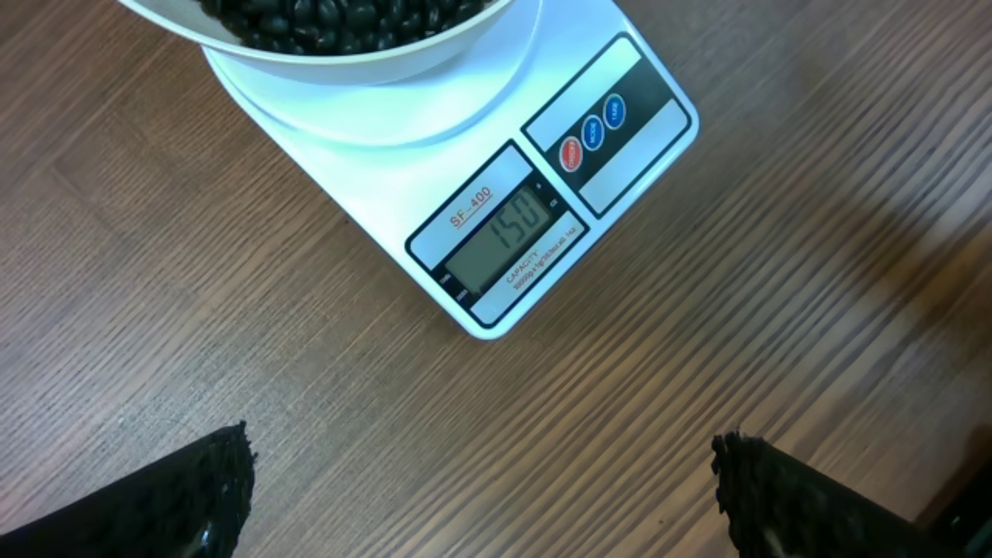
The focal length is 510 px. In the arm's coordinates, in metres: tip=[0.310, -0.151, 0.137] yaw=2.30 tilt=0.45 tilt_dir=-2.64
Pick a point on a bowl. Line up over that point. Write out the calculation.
Bowl: at (372, 62)
Going straight down, the gripper lands at: (462, 344)
Gap right in the image ≈ -0.029 m
Gap up in the image ≈ 0.092 m
Image right, in the arm's axes = (cos(yaw), sin(yaw)) = (cos(2.30), sin(2.30)) = (-0.666, 0.746)
Image up, in the arm's axes = (-sin(yaw), cos(yaw)) = (-0.746, -0.666)
Move = gap right × image right + gap up × image up = -0.029 × (-0.666, 0.746) + 0.092 × (-0.746, -0.666) = (-0.049, -0.083) m
Goal = tip + move = (0.310, -0.151) + (-0.049, -0.083) = (0.261, -0.234) m
Distance to move = √((-0.049)² + (-0.083)²) = 0.096 m
Lined up before moving (within 0.02 m)? 0.096 ≥ 0.02, so no
